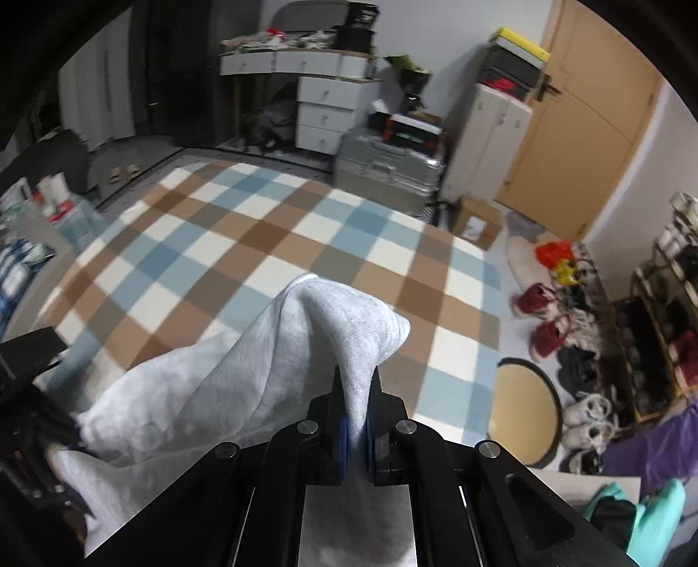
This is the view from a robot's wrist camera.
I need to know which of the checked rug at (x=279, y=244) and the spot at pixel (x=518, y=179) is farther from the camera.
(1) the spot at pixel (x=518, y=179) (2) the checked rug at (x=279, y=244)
1
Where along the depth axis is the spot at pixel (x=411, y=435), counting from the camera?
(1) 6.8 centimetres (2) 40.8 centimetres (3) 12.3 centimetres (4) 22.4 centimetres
1
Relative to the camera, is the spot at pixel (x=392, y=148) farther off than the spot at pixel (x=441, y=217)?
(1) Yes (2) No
2
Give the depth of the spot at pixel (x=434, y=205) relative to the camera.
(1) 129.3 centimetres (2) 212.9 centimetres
1
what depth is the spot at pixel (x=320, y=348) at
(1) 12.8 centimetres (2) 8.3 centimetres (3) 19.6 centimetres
1
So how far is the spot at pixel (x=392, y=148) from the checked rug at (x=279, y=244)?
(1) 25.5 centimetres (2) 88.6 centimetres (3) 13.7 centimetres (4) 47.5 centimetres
2
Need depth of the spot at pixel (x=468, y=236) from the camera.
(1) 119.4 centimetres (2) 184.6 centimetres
1
